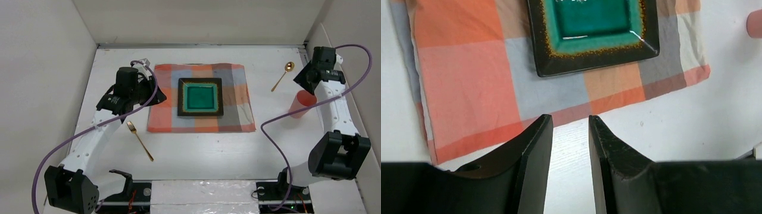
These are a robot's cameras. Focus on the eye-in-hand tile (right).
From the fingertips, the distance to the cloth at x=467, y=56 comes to 7.3 inches.
